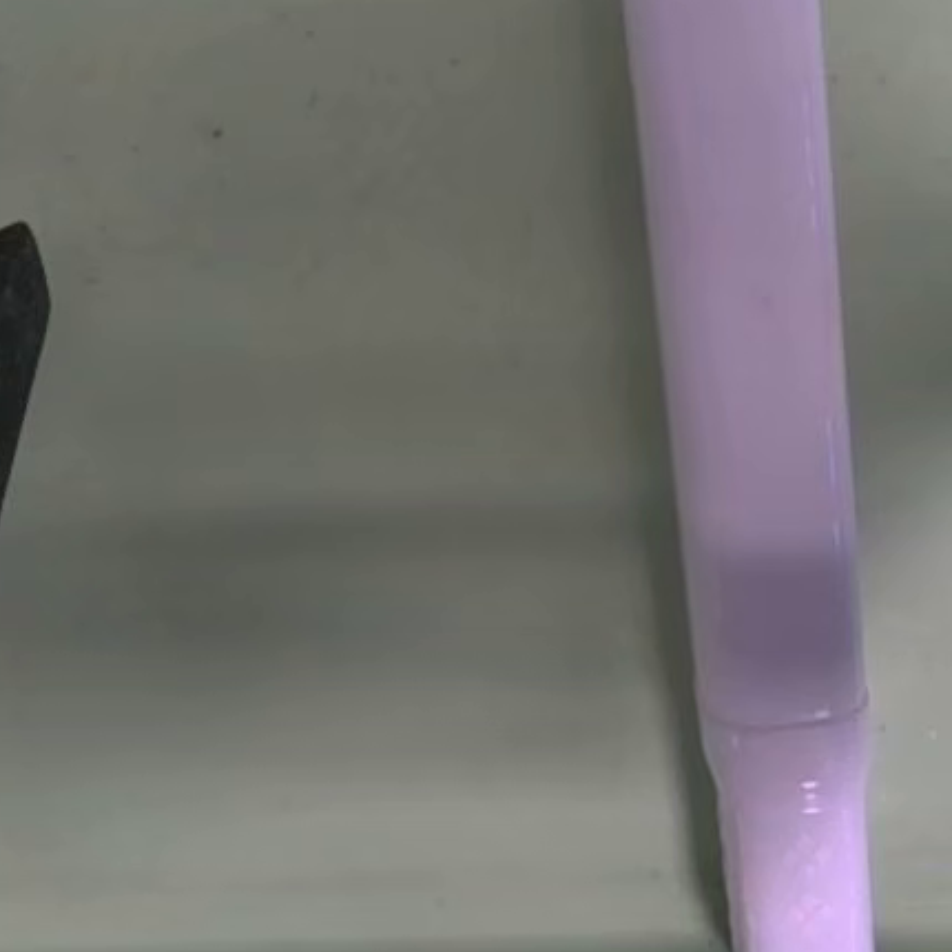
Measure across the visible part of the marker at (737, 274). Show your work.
Physical size ~ 1.6 cm
Edge pixels: (656, 281), (835, 266)
Size in pixels = sqrt((835 - 656)**2 + (281 - 266)**2) = 180 px
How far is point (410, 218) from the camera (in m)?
0.135
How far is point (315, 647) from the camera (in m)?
0.146
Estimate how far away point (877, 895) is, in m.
0.151
